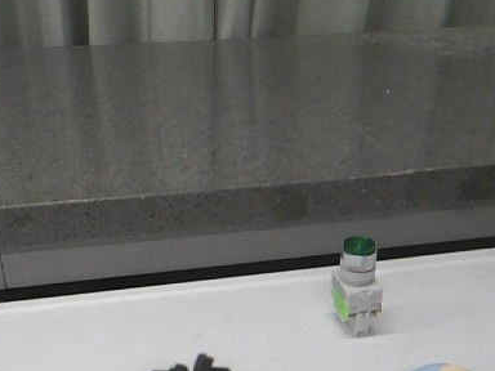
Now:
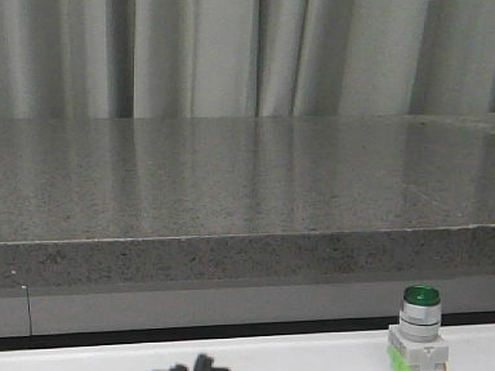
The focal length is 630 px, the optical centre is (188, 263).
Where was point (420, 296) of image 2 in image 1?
[358, 247]
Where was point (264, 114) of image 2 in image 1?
[223, 36]
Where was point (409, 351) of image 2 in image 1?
[348, 294]
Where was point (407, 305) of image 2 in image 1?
[347, 255]
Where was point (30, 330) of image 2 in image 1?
[5, 284]
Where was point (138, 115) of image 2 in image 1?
[95, 41]
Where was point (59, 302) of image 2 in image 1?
[30, 258]
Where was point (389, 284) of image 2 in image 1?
[334, 225]
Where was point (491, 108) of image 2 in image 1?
[445, 21]
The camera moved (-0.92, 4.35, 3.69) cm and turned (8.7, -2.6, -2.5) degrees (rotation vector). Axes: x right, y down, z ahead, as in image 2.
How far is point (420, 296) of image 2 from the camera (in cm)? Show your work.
Match in image 1: (358, 247)
Lens distortion: small
Corrected for the turn = (358, 247) rotated by (-8.7, 2.6, 2.5) degrees = (389, 352)
Disparity in y = 352 - 296 = 56 px
Pixels from centre = 352 - 263 = 89 px
Depth = (focal length * move down - pixels from centre * move ahead) / disparity = (630 * 4.35 - 89 * 3.69) / 56 = (2740.5 - 328.41) / 56 = 2412.09 / 56 = 43.1 cm
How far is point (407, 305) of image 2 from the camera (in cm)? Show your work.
Match in image 1: (347, 255)
Lens distortion: small
Corrected for the turn = (347, 255) rotated by (-8.7, 2.6, 2.5) degrees = (378, 360)
Disparity in y = 360 - 305 = 55 px
Pixels from centre = 360 - 263 = 97 px
Depth = (focal length * move down - pixels from centre * move ahead) / disparity = (630 * 4.35 - 97 * 3.69) / 55 = (2740.5 - 357.93) / 55 = 2382.57 / 55 = 43.3 cm
